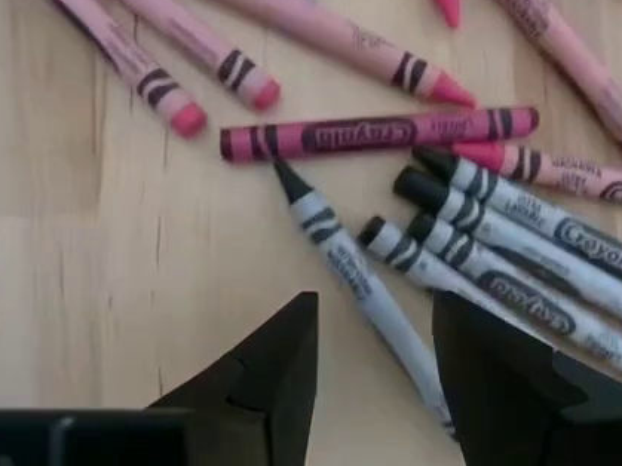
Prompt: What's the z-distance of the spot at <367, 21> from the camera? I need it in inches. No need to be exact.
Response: 5

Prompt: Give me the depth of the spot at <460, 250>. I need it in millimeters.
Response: 116

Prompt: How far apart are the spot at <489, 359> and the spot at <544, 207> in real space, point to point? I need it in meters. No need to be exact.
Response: 0.06

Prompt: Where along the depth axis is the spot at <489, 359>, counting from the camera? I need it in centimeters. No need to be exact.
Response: 8

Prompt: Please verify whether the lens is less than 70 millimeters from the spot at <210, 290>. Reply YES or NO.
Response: NO

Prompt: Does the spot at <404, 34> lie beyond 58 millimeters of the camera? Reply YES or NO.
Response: YES

